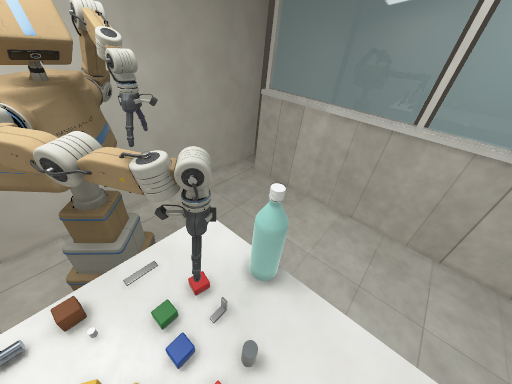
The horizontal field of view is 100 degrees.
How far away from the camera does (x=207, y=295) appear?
0.641m

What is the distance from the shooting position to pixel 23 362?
48.0cm

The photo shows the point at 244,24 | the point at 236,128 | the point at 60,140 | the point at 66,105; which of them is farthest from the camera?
the point at 236,128

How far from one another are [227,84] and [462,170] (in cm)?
230.7

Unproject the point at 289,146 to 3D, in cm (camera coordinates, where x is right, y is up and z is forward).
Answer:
(39.2, 53.3, 251.0)

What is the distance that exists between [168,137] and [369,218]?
7.296 ft

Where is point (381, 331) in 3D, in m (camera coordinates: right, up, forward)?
(0.844, -0.938, 1.441)

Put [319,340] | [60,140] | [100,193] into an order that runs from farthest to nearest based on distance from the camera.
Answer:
[100,193] → [319,340] → [60,140]

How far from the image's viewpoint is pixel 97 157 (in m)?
0.394

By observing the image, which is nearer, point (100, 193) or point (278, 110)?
point (100, 193)

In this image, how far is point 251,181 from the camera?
9.123 ft

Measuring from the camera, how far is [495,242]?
165.1cm

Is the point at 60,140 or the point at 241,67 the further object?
the point at 241,67

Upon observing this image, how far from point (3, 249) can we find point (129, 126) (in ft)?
5.734

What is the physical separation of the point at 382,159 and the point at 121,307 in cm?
210.6

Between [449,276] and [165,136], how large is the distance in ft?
9.496

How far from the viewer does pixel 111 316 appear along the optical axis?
0.571m

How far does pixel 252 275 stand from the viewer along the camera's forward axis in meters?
0.699

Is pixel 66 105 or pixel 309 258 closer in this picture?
pixel 66 105

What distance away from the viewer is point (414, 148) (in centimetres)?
174.3

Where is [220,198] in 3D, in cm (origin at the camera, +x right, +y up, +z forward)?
(-40.3, -7.4, 243.4)

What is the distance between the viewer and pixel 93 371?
18.84 inches

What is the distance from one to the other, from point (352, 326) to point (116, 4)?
219.8cm
